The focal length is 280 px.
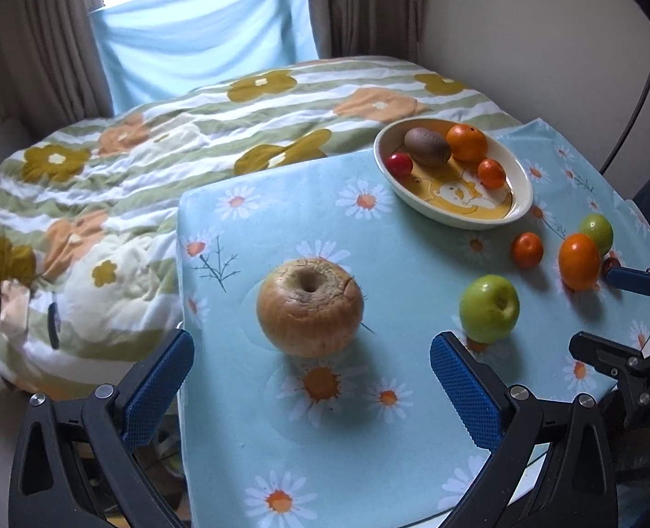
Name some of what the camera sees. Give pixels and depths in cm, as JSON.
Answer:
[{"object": "flowered quilt", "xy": [133, 155], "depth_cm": 71.8}, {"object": "green apple", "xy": [489, 308], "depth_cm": 17.3}, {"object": "wrinkled brown apple", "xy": [310, 308], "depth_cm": 16.5}, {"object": "cream bowl", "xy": [430, 210], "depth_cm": 24.2}]

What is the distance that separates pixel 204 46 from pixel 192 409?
1508 millimetres

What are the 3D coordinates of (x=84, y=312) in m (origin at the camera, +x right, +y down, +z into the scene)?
(-0.484, 0.105, 0.407)

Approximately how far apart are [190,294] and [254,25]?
1.45 m

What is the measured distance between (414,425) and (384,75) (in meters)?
1.16

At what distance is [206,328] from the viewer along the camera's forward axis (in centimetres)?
22.2

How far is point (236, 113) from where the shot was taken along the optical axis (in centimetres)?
78.0

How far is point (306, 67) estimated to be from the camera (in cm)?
94.0

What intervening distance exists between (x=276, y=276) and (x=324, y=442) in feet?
0.41

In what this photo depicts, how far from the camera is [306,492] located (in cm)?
14.9

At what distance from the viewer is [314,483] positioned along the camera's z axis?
6.04 inches

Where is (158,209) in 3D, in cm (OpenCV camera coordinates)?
(-39.8, -12.7, 58.2)

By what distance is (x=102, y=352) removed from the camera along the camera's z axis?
40.6 cm

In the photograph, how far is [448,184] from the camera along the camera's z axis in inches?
11.70

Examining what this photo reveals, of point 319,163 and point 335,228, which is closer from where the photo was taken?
point 335,228

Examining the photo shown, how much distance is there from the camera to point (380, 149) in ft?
0.98

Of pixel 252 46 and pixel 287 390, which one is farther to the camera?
pixel 252 46

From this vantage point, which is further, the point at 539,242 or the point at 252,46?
the point at 252,46
